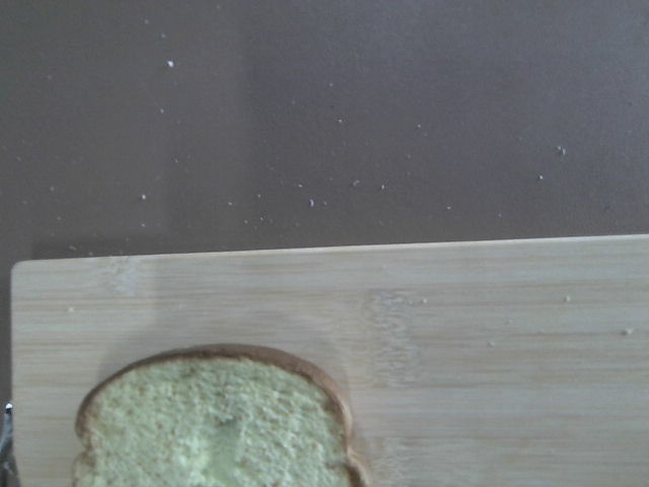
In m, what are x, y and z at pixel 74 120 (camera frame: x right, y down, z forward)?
(-0.119, -0.058, 0.222)

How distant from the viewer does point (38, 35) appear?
0.226m

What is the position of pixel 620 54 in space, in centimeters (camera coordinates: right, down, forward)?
(12.3, -7.8, 19.5)

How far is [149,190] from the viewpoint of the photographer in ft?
0.710

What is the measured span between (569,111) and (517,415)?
12.6 cm

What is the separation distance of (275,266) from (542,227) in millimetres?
112

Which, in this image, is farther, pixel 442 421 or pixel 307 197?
pixel 307 197

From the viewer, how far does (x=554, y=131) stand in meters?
0.197

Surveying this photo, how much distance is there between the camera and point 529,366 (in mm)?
179

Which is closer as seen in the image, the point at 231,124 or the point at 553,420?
the point at 553,420

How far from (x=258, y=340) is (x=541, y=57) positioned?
0.168 m

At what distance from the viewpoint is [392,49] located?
0.206 metres

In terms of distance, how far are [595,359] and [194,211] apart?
6.92 inches

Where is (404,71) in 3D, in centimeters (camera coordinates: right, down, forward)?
(3.4, -7.5, 20.5)

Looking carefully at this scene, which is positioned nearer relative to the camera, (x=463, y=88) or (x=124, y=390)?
(x=124, y=390)

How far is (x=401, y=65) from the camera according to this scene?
20.5cm

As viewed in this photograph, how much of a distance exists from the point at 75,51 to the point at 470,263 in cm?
20.6

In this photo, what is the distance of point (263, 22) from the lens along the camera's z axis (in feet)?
0.700

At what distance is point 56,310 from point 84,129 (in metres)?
0.085

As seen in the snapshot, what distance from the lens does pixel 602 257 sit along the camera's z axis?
178 mm

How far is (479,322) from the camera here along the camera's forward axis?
7.16 inches
